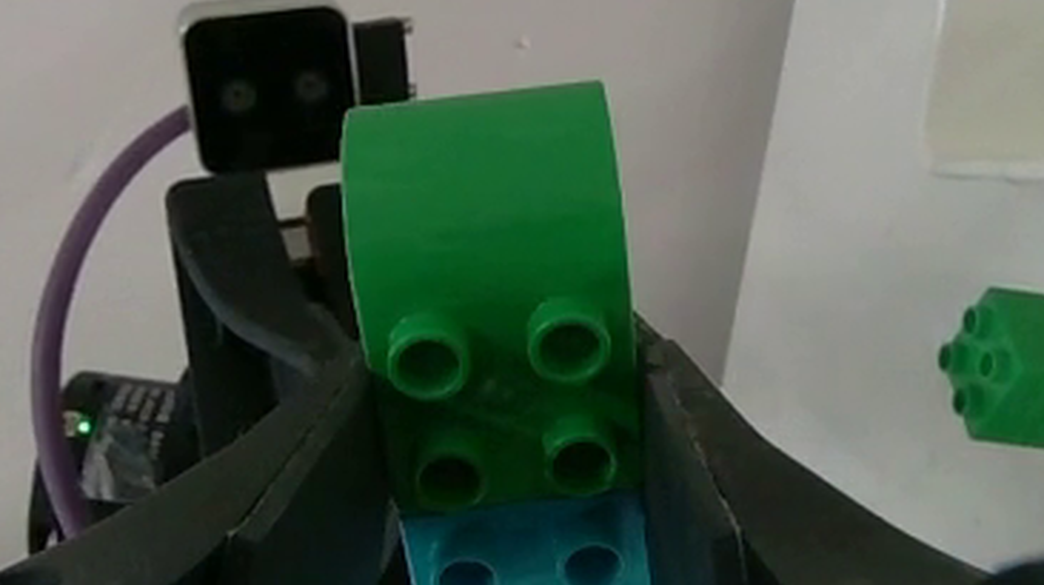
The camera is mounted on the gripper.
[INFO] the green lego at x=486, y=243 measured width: 3.1 centimeters
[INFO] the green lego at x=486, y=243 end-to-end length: 4.9 centimeters
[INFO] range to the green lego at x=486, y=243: 12.6 centimeters
